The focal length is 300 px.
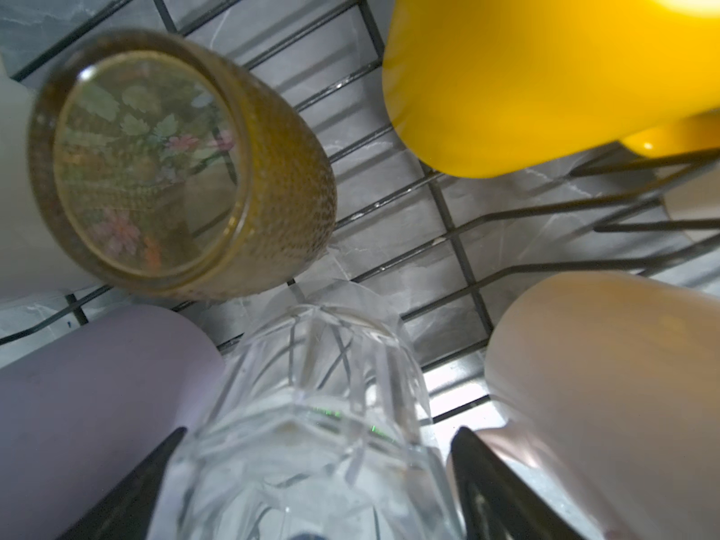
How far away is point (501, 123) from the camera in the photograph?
8.0 cm

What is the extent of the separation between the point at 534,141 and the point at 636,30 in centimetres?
3.6

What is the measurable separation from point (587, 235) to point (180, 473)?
0.641 feet

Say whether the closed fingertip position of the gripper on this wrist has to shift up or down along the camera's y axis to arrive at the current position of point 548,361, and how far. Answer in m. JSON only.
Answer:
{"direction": "up", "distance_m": 0.022}

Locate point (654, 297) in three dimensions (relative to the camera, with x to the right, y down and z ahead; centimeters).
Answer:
(9.2, 0.8, 10.6)

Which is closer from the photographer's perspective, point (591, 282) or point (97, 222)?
point (97, 222)

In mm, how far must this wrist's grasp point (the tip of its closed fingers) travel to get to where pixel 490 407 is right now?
116

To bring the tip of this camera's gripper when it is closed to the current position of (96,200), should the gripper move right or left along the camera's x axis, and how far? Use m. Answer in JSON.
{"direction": "left", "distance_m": 0.048}

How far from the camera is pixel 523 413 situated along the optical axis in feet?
0.387

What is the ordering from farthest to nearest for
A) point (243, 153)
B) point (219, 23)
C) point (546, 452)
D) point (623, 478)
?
point (219, 23) → point (546, 452) → point (623, 478) → point (243, 153)

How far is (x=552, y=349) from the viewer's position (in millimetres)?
112

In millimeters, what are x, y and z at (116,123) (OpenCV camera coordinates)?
(-53, -30, 60)

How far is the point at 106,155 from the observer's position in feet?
0.200

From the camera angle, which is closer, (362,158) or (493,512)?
(493,512)

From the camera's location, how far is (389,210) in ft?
0.522

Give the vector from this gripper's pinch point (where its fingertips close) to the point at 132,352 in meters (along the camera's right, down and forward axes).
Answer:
(-0.083, -0.020, 0.019)

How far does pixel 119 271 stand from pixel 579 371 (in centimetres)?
12.9

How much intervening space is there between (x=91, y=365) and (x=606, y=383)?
166 millimetres

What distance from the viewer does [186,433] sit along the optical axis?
3.40 inches

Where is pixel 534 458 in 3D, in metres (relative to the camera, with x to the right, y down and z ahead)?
(0.063, 0.064, 0.117)

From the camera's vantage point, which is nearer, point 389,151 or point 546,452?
point 546,452

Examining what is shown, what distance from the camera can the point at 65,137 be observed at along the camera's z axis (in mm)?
57

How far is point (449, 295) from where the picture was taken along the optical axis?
0.166m

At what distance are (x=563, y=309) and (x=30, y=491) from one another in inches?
6.69

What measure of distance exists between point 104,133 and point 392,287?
0.433 feet

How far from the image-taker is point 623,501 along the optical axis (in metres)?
0.081

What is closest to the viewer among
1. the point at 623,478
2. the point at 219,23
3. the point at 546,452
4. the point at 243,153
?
the point at 243,153
